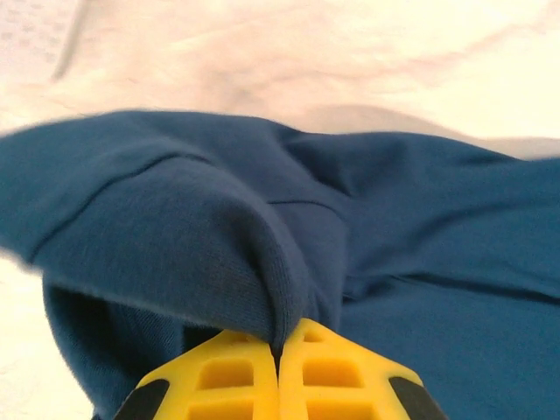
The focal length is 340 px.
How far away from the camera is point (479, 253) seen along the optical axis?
0.649 feet

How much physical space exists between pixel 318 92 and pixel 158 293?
0.183 metres

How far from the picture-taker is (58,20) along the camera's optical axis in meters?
0.250

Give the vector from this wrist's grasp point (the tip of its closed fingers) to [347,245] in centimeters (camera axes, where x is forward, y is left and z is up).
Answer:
(11.7, -4.4, 1.4)

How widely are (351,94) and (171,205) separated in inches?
6.75

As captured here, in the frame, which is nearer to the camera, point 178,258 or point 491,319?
point 178,258

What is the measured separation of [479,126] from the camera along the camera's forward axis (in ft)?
0.672

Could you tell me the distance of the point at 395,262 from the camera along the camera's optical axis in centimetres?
20.5

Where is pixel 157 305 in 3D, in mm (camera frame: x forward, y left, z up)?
(72, 25, -20)

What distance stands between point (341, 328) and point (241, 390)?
0.526 ft

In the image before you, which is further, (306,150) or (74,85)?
(74,85)

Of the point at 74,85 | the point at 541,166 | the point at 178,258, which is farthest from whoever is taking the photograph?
the point at 74,85

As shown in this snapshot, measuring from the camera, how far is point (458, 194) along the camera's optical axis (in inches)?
7.91

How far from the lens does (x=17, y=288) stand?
26.1cm

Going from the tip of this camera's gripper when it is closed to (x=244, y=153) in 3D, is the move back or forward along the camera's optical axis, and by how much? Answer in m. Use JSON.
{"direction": "forward", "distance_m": 0.108}

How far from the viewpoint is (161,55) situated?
23.7 cm

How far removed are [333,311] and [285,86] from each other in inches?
5.65

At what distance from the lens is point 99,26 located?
24.4cm

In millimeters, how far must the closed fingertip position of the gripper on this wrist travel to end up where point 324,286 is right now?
99

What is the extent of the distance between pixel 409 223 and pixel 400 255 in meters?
0.020

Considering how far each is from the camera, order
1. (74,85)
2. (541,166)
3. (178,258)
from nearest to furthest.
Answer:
1. (178,258)
2. (541,166)
3. (74,85)

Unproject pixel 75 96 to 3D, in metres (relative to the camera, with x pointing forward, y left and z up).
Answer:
(0.249, 0.146, 0.084)

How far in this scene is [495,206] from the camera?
0.653ft

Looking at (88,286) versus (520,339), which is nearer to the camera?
(88,286)

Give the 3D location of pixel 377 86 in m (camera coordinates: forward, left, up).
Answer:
(0.214, -0.064, 0.078)

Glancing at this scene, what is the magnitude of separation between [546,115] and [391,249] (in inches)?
4.68

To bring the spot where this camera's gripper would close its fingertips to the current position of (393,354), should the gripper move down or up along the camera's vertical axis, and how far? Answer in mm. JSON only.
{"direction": "down", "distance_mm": 52}
